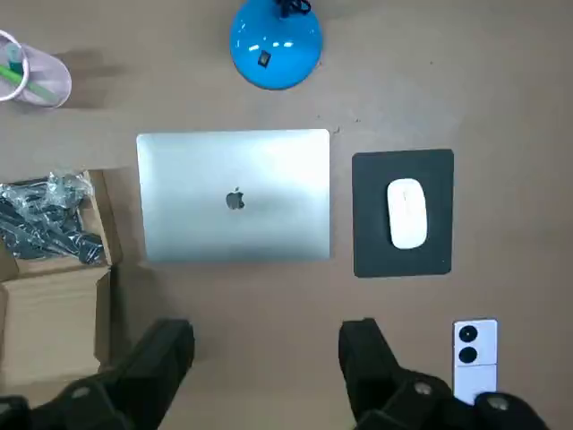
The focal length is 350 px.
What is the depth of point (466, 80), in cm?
53.4
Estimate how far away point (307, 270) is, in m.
0.58
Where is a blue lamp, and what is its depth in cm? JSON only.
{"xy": [276, 37], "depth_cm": 52.2}
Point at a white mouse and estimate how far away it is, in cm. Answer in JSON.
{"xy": [405, 213], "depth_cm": 54.3}
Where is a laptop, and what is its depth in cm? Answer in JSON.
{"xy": [235, 198], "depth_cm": 56.3}
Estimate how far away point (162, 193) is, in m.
0.56
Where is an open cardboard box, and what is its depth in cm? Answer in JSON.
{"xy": [54, 309], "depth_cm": 54.3}
